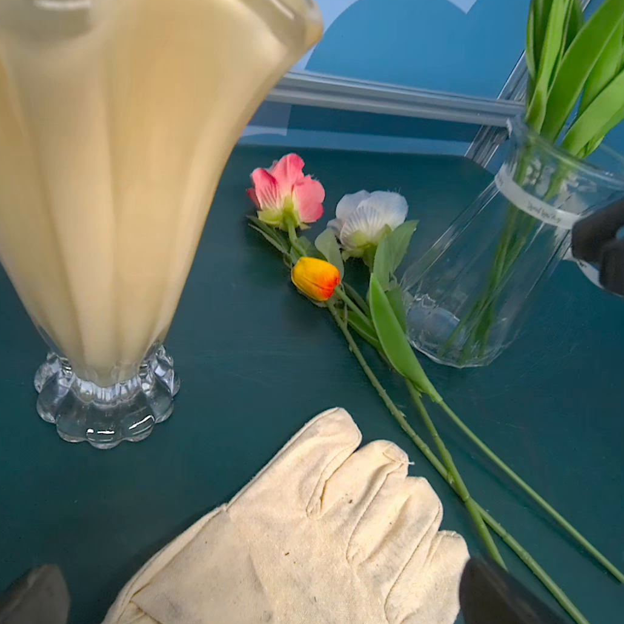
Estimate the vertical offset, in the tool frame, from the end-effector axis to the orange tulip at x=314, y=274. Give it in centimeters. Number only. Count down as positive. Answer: 3.3
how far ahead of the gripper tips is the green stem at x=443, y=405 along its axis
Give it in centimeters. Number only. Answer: 20.6
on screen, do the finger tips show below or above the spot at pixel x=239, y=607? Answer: above
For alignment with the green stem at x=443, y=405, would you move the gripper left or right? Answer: right
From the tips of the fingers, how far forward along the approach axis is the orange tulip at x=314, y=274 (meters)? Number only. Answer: 0.279
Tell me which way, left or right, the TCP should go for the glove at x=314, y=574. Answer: right
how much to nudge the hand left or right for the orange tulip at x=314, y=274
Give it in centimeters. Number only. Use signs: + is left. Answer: -4.4
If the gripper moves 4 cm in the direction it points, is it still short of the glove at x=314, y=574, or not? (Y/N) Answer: Y
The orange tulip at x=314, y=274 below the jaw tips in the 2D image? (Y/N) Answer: N
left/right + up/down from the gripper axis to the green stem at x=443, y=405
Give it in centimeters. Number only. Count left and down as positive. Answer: (-14.4, 11.1)
